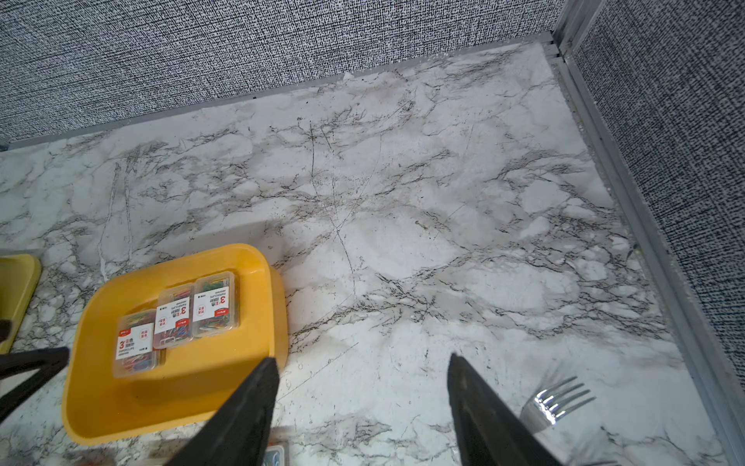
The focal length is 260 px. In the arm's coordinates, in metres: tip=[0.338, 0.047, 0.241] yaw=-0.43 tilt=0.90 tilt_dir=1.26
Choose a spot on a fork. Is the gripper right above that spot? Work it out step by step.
Fork: at (547, 406)
Going straight down, the gripper lands at: (394, 360)
Error right in the picture ≈ 0.155 m
Error up in the picture ≈ -0.038 m
Picture right, in the arm's axes = (cos(yaw), sin(yaw)) = (cos(-0.43), sin(-0.43)) = (0.909, -0.417)
Picture up, in the arm's axes = (-sin(yaw), cos(yaw)) = (0.417, 0.909)
Move = error right · picture right + error up · picture up = 0.155 · (0.909, -0.417) + (-0.038) · (0.417, 0.909) = (0.125, -0.099) m
Target = tip + move = (0.338, 0.047) + (0.125, -0.099) = (0.463, -0.052) m
Distance to move = √(0.125² + (-0.099)²) = 0.159 m
Lined up (within 0.02 m)? 0.159 ≥ 0.02, so no
